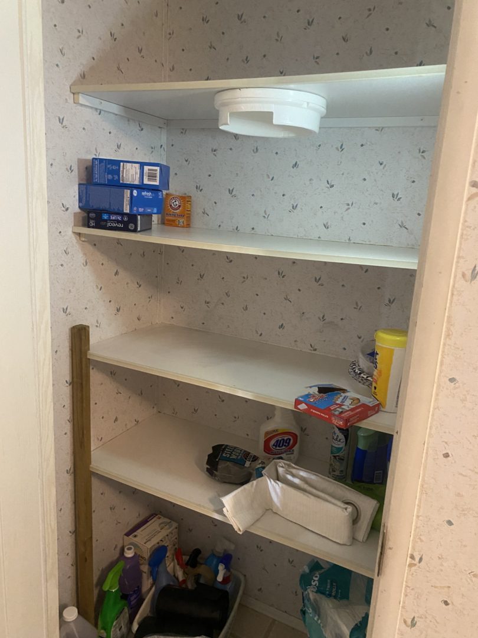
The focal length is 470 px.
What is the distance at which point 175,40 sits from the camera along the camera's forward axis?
1.58 meters

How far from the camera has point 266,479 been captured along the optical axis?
1.31m

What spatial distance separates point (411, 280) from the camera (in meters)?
1.36

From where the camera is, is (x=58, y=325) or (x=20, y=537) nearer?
(x=20, y=537)

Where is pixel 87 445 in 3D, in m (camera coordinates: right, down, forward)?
(-0.49, 0.41, 1.52)

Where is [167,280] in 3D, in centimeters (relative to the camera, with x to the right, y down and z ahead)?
(-27, -14, 178)

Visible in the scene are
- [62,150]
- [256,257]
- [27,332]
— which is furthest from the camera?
[256,257]

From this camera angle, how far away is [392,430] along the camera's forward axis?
1.07 meters

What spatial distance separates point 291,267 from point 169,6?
953 mm

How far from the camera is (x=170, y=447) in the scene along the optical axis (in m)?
1.67

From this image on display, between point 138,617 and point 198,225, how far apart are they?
138 centimetres

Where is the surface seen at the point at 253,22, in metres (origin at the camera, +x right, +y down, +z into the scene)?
(0.04, -0.90, 1.43)

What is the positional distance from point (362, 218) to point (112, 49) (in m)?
0.90

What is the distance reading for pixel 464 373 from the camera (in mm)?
491

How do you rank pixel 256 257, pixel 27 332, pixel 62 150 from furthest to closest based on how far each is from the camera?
pixel 256 257, pixel 62 150, pixel 27 332

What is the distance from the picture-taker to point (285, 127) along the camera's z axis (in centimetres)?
115

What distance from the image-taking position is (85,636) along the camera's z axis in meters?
1.51

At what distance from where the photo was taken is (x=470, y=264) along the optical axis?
0.48 metres

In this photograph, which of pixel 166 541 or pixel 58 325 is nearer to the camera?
pixel 58 325

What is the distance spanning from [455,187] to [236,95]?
2.37 ft

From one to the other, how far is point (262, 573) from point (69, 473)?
836 millimetres

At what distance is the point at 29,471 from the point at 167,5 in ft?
4.87

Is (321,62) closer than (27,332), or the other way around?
(27,332)
